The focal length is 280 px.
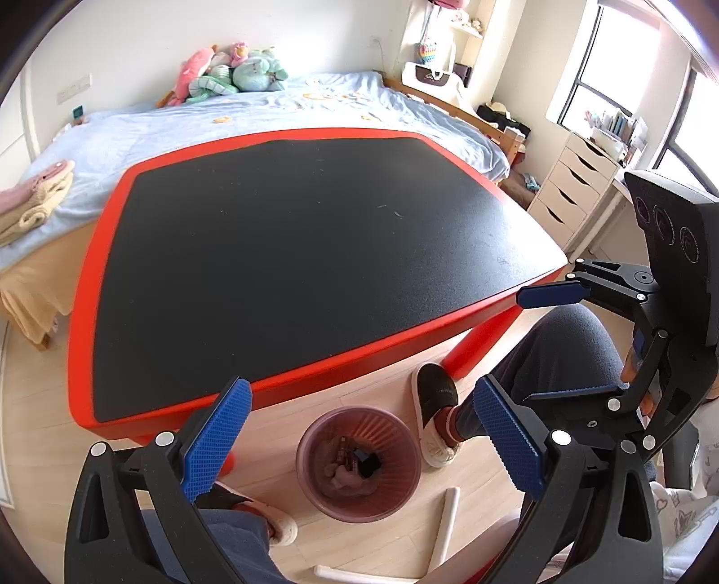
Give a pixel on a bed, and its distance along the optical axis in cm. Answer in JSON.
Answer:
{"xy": [252, 112], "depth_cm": 74.7}

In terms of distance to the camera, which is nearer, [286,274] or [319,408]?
[286,274]

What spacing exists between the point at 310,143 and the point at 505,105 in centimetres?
217.1

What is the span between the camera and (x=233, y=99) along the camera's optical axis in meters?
0.858

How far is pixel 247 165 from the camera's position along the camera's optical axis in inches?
14.96

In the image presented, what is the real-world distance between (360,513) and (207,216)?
51.0cm

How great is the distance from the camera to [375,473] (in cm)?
53.9

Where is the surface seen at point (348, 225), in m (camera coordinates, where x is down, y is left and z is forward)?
(-0.094, 0.017, 0.320)

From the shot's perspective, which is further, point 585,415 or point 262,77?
point 262,77

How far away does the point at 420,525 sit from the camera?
0.489m

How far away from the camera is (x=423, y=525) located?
48.9 cm

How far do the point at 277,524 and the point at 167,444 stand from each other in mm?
520

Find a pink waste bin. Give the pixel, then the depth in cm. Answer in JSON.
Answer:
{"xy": [359, 462], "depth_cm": 54.9}

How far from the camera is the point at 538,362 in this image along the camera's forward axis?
11.02 inches

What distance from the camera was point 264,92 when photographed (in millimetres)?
955

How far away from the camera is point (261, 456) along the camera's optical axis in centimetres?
53.6

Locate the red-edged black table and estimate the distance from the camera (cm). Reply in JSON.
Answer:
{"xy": [287, 251], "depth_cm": 27.8}

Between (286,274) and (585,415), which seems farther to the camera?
(286,274)

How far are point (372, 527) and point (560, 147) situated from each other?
96.79 inches

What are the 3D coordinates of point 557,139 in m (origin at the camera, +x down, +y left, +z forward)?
(-1.258, -1.484, 1.440)
